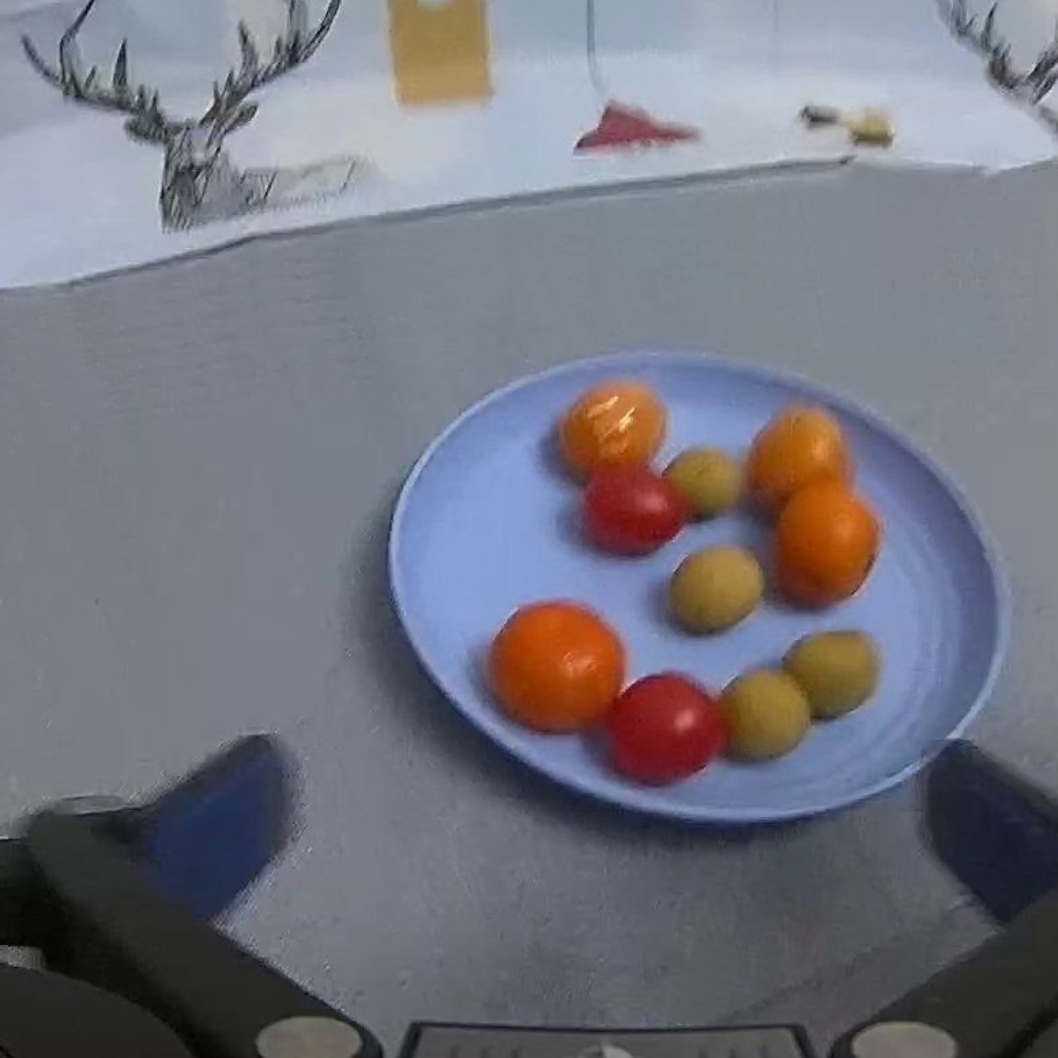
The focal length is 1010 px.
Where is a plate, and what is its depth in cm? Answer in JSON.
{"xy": [485, 524], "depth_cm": 34.1}
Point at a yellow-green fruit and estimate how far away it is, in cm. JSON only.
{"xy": [840, 666], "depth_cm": 28.9}
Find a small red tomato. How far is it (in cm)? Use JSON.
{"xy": [666, 727], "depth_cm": 27.0}
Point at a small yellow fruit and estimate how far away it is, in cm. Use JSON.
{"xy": [764, 710], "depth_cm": 27.9}
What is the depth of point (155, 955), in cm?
6.8
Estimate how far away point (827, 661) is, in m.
0.290
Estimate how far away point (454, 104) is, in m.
0.580
